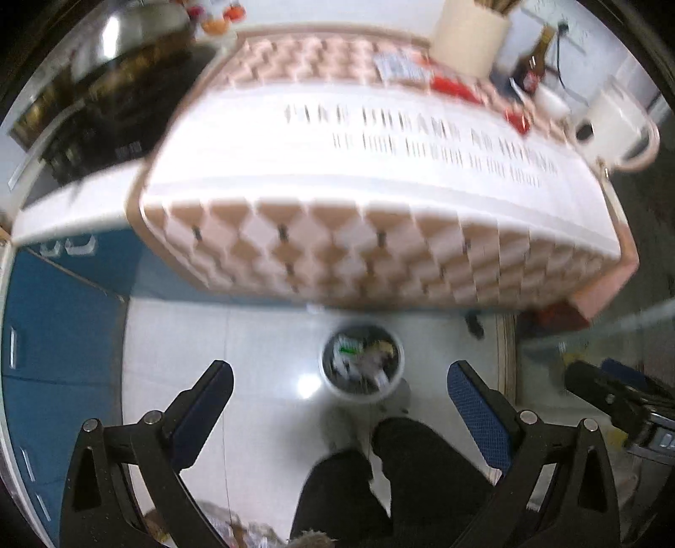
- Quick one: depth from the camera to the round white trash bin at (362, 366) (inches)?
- about 30.9 in
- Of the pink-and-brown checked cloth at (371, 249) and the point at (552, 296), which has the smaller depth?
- the pink-and-brown checked cloth at (371, 249)
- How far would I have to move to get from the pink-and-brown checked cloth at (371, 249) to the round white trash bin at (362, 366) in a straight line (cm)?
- about 52.0 cm
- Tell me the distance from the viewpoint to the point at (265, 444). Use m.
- about 0.853 m
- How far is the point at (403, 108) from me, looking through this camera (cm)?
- about 34.1 cm
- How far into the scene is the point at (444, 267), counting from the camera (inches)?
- about 15.8 in
